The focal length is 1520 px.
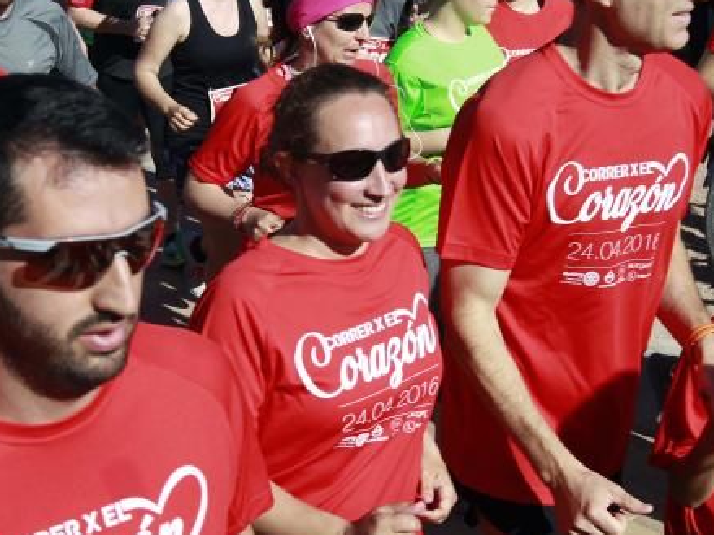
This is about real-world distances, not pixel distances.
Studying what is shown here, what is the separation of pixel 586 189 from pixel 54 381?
1.81 meters

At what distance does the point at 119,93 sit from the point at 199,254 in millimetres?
1027

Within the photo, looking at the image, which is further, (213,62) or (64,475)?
(213,62)

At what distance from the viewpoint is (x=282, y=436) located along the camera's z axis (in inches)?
123

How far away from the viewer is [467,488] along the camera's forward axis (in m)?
3.80

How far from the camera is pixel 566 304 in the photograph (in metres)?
3.64

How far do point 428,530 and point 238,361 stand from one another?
2.68 m

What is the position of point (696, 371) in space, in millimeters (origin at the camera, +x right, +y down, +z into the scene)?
(773, 237, 3522)

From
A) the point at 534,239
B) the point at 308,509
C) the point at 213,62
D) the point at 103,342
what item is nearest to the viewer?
the point at 103,342

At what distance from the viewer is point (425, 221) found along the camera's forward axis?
5.47 m

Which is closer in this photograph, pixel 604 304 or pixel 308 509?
pixel 308 509

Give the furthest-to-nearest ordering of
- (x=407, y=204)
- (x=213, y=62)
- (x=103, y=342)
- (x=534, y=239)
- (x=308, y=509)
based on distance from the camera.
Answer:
(x=213, y=62) → (x=407, y=204) → (x=534, y=239) → (x=308, y=509) → (x=103, y=342)

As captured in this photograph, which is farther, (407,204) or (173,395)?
(407,204)

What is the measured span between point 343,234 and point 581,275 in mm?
667

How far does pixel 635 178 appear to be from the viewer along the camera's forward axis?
358 cm

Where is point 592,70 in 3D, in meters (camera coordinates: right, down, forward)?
(0.55, -0.46, 3.57)

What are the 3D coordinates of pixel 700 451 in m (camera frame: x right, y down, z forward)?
(0.77, 0.42, 3.49)

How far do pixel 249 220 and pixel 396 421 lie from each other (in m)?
1.22

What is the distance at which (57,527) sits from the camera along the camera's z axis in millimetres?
2068

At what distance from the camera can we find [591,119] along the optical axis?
352 cm

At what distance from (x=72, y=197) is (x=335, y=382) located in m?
1.24

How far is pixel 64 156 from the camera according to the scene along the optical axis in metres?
1.98

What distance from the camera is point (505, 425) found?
11.1 ft
